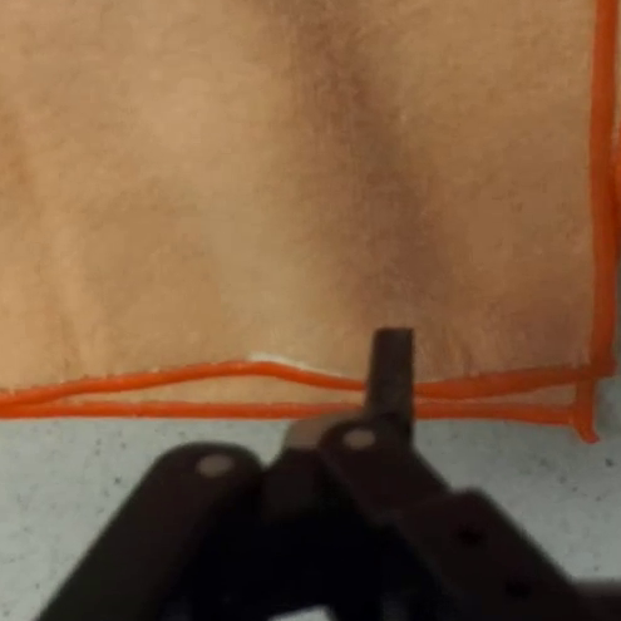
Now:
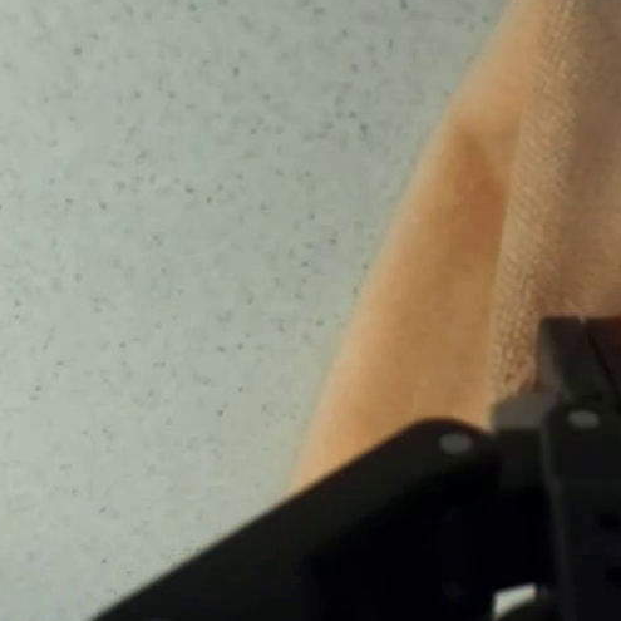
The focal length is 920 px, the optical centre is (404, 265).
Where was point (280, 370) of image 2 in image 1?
out of view
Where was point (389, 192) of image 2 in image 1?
out of view
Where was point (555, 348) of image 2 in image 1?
on the gripper
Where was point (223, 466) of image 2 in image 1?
out of view
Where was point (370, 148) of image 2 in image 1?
out of view
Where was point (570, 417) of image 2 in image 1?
on the gripper
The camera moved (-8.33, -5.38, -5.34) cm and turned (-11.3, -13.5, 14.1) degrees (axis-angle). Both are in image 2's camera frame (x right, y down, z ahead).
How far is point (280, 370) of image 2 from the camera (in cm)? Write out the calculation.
In image 1: out of view, so can't triangulate
Estimated depth ~ 30.2 cm
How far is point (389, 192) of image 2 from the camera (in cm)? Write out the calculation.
In image 1: out of view, so can't triangulate
Estimated depth ~ 26.2 cm
